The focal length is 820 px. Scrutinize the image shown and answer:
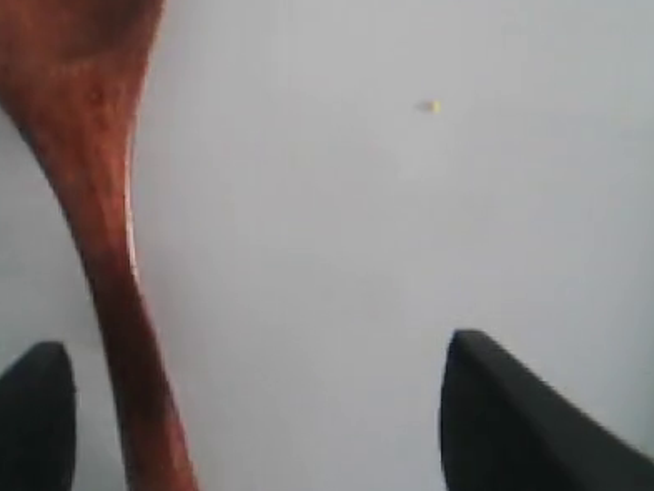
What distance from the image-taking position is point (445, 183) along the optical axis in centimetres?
15.5

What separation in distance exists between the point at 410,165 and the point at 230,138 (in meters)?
0.03

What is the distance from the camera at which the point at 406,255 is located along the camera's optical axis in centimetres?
15.8

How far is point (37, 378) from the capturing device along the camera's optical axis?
0.328ft

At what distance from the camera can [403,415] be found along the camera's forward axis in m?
0.17

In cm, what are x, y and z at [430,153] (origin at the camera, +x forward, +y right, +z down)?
(15.3, 1.9, -1.7)

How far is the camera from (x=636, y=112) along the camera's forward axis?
15.7cm

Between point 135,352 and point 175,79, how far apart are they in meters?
0.05

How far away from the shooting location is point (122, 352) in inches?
5.40

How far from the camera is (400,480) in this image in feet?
0.56

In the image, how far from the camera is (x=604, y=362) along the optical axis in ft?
0.55

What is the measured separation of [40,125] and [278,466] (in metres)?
0.08

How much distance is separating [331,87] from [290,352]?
0.168 feet

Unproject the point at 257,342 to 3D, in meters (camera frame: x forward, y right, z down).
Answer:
(0.158, -0.013, 0.018)

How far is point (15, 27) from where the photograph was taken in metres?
0.12

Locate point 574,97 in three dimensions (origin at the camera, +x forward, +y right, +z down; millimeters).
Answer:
(155, 45, -27)

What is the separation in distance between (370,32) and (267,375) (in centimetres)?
6.8
